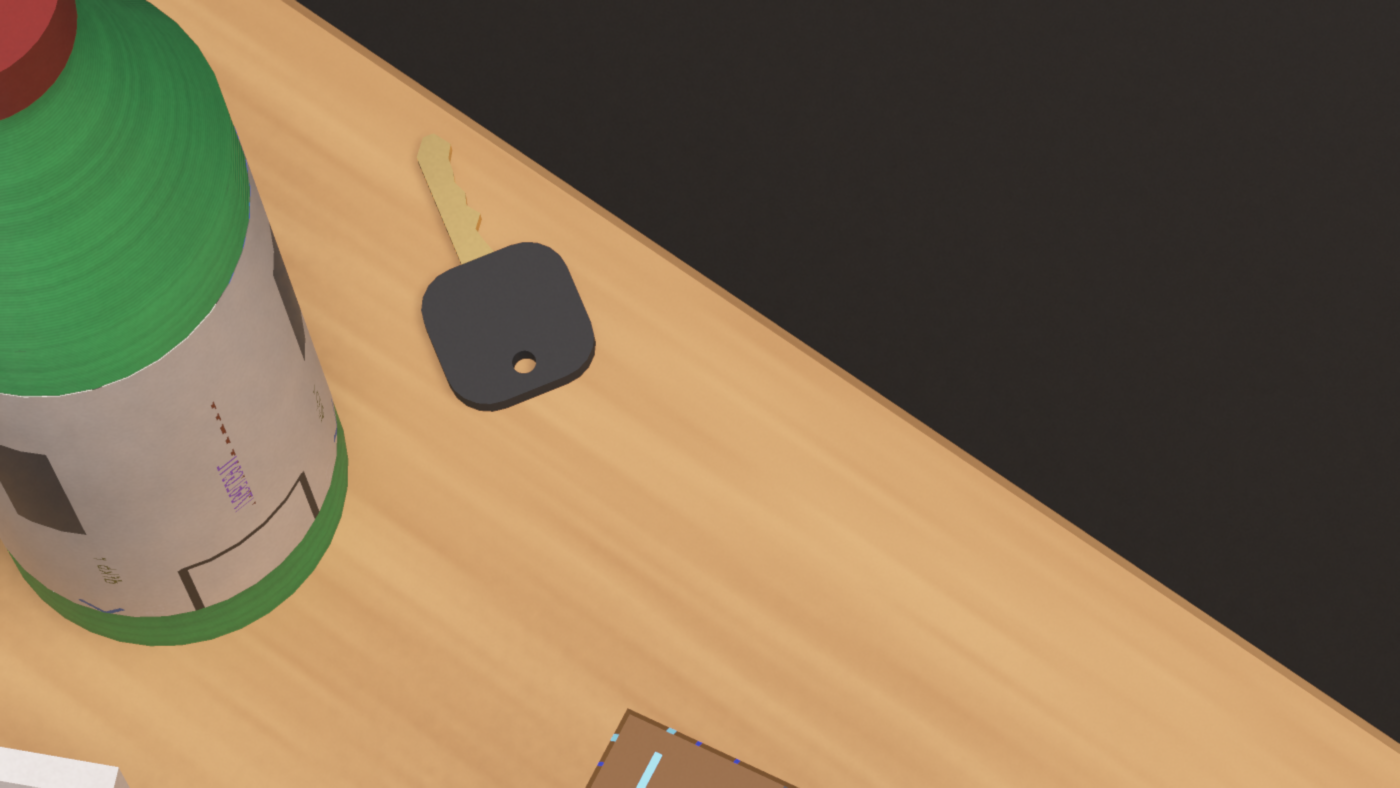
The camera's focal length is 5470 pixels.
**Question:** Which is at less depth: pixel x=898, y=354 or the key near x=499, y=306?
Options: pixel x=898, y=354 | the key near x=499, y=306
**Answer:** the key near x=499, y=306

**Question:** Which is at less depth: pixel x=835, y=32 or pixel x=205, y=33?
Options: pixel x=205, y=33 | pixel x=835, y=32
**Answer:** pixel x=205, y=33

**Question:** Which is at less depth: pixel x=478, y=534 or pixel x=93, y=120?
Options: pixel x=93, y=120 | pixel x=478, y=534
**Answer:** pixel x=93, y=120

**Question:** How distant is the key near x=499, y=306 from pixel x=478, y=534?
Options: 39mm | 6mm | 11mm | 21mm
**Answer:** 39mm

**Question:** Find the depth of pixel x=483, y=751.
Options: 884mm | 499mm
**Answer:** 884mm

**Question:** Distance of pixel x=270, y=484 from the lens?
Options: 532mm | 2221mm | 1379mm | 857mm
**Answer:** 857mm

**Question:** Checking: how far is pixel x=205, y=33 from pixel x=93, y=120?
Options: 183mm | 18mm | 38mm | 84mm
**Answer:** 183mm

**Question:** Any idea how far pixel x=898, y=354 is from pixel x=835, y=32?
Options: 395mm | 138mm | 196mm | 278mm
**Answer:** 196mm

